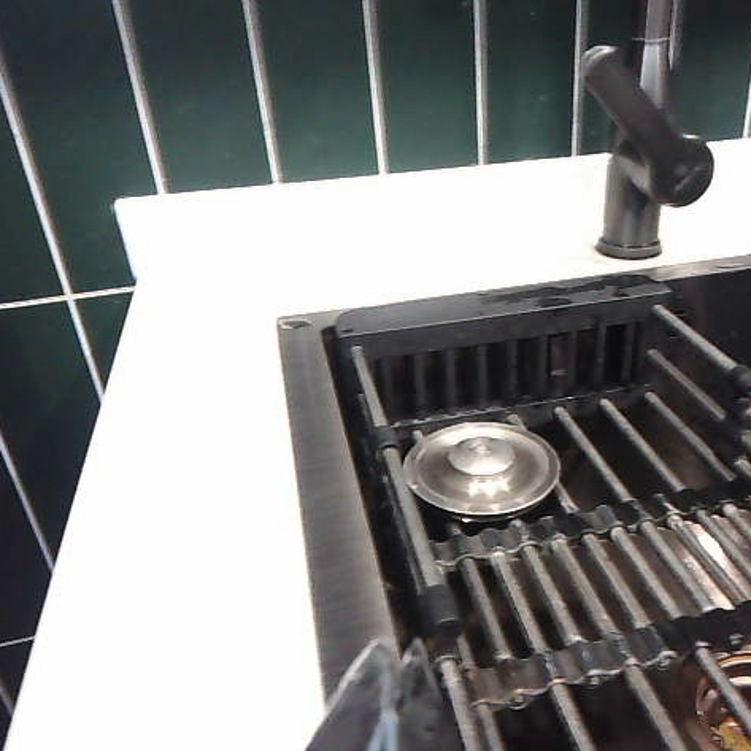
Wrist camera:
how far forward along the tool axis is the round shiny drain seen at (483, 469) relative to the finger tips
It's 251 millimetres.
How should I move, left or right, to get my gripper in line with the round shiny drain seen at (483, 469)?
My answer: right.
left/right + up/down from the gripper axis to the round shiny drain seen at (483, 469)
You'd move 15 millimetres right and 148 millimetres down.
